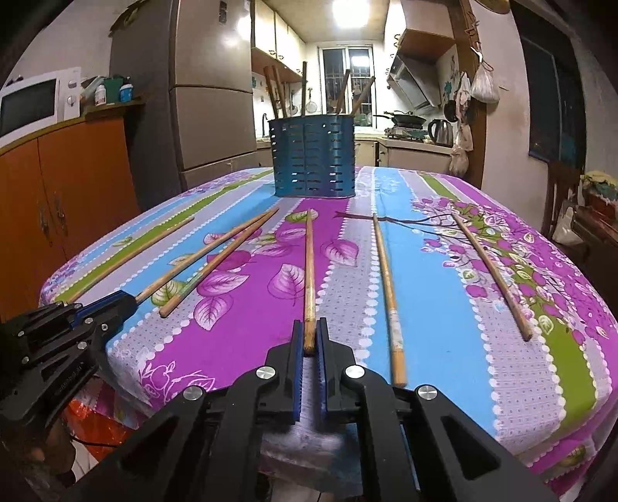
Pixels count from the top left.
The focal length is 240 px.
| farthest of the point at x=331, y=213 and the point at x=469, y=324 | the point at x=331, y=213 |
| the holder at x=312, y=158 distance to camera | 0.358 meters |
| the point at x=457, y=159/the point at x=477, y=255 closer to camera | the point at x=477, y=255 |
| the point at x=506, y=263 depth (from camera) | 0.179 meters |
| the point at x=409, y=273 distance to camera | 0.182 meters |
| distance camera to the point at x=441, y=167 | 1.321 meters |
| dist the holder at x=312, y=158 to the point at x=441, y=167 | 1.393 meters |
